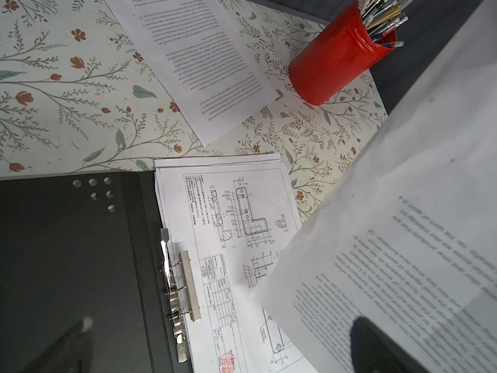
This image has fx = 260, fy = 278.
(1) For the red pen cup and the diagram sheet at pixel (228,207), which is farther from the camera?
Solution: The red pen cup
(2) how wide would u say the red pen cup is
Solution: Approx. 9.6cm
